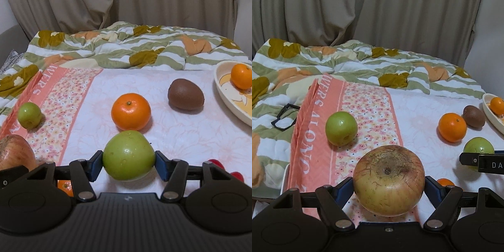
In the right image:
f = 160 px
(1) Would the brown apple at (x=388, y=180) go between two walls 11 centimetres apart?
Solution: Yes
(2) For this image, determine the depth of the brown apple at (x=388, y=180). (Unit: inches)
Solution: 4.9 inches
